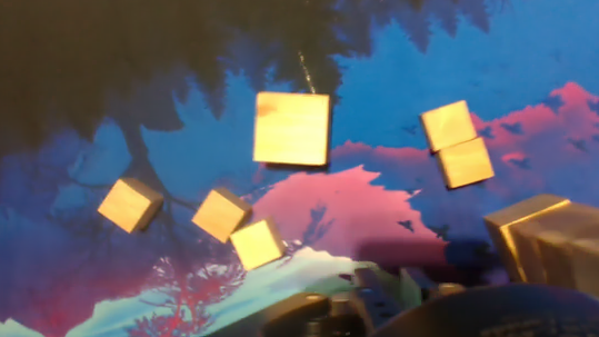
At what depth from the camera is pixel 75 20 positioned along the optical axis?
41.2cm

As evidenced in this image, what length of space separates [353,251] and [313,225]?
0.038m

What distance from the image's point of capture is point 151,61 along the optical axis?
407 mm

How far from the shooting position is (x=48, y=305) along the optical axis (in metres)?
0.421

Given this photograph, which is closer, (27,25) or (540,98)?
(540,98)

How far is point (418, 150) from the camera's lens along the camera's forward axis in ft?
1.286

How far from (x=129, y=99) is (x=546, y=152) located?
330 millimetres

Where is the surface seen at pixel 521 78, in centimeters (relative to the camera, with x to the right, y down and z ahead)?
(16.9, -6.9, 38.3)

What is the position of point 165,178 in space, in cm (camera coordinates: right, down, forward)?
(-10.9, 0.8, 41.0)

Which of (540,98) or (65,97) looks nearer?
(540,98)

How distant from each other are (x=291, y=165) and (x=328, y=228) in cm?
5.8

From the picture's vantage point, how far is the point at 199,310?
0.411 m

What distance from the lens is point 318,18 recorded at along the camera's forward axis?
15.53 inches

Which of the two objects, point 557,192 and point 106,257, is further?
point 106,257

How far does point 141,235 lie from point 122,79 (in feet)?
0.418

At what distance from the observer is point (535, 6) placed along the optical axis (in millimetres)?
379

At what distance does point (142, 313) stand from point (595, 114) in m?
0.388

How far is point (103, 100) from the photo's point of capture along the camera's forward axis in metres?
0.412

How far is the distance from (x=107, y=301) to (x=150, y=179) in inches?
4.22

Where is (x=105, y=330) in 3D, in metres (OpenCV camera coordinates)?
(-0.160, 0.134, 0.418)

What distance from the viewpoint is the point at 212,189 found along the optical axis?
1.238ft
